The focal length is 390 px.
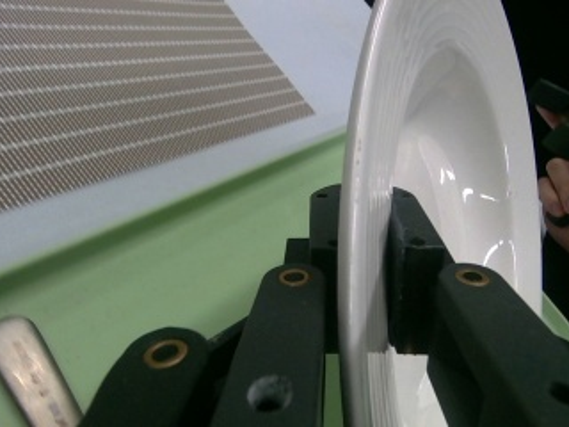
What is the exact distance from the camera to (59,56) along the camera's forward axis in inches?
7.76

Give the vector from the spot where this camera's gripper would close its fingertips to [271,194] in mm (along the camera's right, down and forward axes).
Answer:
(-27, -12, 109)

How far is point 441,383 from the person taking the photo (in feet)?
0.235

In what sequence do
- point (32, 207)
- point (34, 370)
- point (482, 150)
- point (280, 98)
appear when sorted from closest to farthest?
point (34, 370) < point (32, 207) < point (482, 150) < point (280, 98)

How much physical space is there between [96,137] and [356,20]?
15.22 inches

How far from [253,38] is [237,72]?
0.057 m

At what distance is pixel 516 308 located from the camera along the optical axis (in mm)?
61

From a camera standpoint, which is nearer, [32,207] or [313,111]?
[32,207]

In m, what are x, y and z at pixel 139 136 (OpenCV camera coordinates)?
(-0.071, -0.038, 0.197)

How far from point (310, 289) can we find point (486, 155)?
5.73 inches

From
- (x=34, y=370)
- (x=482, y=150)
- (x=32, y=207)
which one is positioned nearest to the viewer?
(x=34, y=370)

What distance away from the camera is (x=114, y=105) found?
19.9 cm

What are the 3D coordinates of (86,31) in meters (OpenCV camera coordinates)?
(-0.105, -0.098, 0.216)

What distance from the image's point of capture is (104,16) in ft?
0.750

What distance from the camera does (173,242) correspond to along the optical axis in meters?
0.172

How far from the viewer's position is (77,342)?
0.440 feet

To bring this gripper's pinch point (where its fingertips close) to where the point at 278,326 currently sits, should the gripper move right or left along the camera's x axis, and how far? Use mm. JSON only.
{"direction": "left", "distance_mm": 21}

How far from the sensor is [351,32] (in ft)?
1.426

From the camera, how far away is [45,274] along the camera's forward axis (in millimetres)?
137

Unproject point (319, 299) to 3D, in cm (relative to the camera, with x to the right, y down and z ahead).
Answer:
(0.6, 1.5, 6.9)

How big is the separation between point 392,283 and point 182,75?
0.203m

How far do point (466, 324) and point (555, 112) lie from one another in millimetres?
418

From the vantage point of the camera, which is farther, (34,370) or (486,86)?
(486,86)

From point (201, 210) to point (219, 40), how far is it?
15.4 centimetres

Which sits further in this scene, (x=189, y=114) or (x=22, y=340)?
(x=189, y=114)

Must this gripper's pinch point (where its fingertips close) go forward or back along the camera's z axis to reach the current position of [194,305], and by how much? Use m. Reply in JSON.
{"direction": "forward", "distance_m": 0.052}

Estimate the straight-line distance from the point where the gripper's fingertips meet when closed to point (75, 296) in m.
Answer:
0.101
